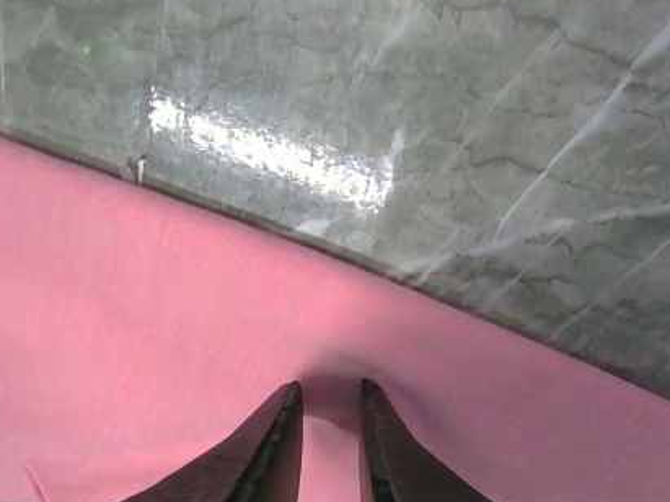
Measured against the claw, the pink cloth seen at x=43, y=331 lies left.
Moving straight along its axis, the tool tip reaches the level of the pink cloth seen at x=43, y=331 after 0.02 m.
